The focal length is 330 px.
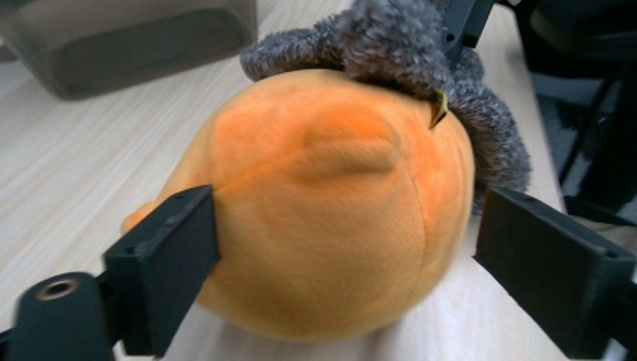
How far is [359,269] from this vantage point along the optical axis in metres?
0.09

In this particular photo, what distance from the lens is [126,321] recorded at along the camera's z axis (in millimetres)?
61

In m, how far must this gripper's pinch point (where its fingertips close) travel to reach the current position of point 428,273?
0.04

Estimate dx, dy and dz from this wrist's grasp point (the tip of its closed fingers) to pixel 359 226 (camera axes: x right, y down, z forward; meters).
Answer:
(0.000, 0.005, -0.030)

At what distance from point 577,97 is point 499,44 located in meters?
1.24

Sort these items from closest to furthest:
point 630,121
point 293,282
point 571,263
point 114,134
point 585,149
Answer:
point 571,263, point 293,282, point 114,134, point 630,121, point 585,149

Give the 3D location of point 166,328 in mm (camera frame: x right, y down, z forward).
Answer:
(-31, 30, 66)

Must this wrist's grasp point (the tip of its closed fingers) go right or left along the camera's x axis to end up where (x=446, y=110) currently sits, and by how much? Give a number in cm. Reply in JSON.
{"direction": "right", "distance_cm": 3.6}

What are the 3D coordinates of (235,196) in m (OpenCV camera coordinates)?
(-0.022, 0.004, 0.088)

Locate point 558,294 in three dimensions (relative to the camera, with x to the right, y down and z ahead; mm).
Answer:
(52, 25, 70)

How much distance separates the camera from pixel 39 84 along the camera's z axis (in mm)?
300

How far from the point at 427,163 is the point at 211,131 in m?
0.07

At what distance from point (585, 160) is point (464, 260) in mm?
1261

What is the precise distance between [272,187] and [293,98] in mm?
25

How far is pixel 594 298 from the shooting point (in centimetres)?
6.2

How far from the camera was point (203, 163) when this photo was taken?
0.304 feet

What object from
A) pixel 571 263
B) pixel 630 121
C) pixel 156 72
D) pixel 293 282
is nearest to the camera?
pixel 571 263

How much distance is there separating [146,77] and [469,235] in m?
0.30

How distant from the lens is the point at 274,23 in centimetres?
37.2

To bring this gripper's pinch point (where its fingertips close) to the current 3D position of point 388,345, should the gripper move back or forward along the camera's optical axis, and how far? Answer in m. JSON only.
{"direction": "forward", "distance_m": 0.044}

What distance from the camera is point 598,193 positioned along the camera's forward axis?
0.41 m

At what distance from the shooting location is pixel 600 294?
0.06 meters

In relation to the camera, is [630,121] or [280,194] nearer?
[280,194]

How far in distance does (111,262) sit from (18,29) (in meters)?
0.27

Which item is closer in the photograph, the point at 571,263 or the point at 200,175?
the point at 571,263

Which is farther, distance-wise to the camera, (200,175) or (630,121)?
(630,121)

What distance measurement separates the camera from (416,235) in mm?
102
